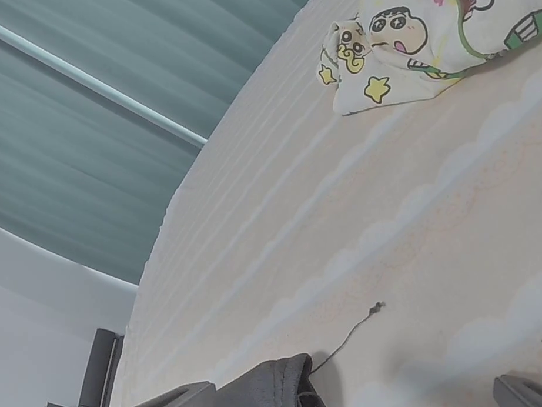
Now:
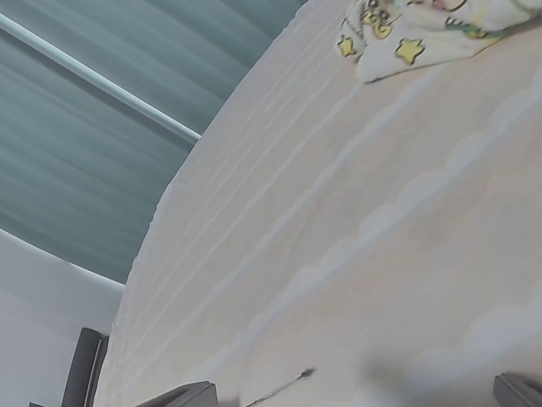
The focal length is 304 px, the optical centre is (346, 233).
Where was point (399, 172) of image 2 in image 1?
[361, 215]
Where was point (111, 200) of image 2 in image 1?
[122, 205]
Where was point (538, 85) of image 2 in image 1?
[484, 137]
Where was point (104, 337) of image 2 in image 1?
[119, 338]
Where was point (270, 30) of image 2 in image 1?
[272, 34]
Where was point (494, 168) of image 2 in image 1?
[435, 222]
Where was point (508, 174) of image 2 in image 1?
[445, 230]
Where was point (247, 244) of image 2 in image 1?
[242, 265]
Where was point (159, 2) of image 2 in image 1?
[160, 11]
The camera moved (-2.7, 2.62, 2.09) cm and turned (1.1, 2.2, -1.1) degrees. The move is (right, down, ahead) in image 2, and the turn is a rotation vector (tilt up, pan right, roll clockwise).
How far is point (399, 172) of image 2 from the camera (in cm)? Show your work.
Same point in image 1: (361, 215)
Lens distortion: small
With the camera's turn undone = (361, 215) rotated by (-1.1, -2.2, 1.1) degrees = (350, 221)
Shift in x = 350 - 399 = -49 px
Pixels from centre = 350 - 346 = 4 px
Depth = (focal length * move right - pixels from centre * move ahead) / shift = (304 * (-2.7) - 4 * 2.09) / (-49) = (-820.8 - 8.36) / (-49) = -829.16 / (-49) = 16.9 cm
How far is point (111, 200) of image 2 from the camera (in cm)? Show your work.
Same point in image 1: (122, 205)
Lens distortion: too large to triangulate
Estimated depth ~ 165.7 cm
